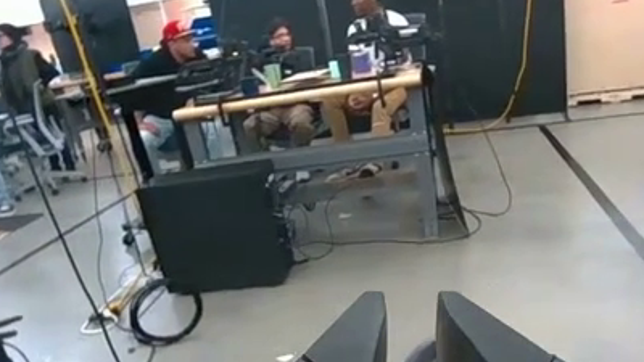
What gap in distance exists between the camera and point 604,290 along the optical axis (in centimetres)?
194.4

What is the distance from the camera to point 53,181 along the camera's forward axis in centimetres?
491.3

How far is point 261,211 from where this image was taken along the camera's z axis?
244.8cm

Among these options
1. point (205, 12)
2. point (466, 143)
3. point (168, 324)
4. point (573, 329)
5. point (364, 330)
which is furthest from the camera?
point (205, 12)

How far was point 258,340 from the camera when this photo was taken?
2092mm

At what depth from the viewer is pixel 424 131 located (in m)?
2.613

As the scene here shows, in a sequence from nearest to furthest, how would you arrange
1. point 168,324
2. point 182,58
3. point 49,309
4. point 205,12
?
point 168,324
point 49,309
point 182,58
point 205,12

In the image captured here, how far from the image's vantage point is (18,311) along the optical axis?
2840 mm

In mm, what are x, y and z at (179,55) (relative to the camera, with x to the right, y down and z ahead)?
(-898, -795, 3499)

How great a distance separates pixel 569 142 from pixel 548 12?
4.438 feet

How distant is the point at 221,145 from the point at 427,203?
1.243 metres

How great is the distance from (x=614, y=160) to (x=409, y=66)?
5.538 ft

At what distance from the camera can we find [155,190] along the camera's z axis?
2469 mm

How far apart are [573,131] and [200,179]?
3.168m

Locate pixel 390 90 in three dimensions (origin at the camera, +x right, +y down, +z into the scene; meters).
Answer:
(0.336, -0.431, 2.538)

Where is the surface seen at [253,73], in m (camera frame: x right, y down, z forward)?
(-0.380, -0.609, 3.081)

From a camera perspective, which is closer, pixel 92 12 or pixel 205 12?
pixel 92 12

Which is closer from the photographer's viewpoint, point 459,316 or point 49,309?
point 459,316

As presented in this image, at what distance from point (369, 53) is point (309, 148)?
0.569m

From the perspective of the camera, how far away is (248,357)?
1980mm

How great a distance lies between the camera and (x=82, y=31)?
8.930 ft

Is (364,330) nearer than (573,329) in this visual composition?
Yes

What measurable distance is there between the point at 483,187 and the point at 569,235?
902 millimetres
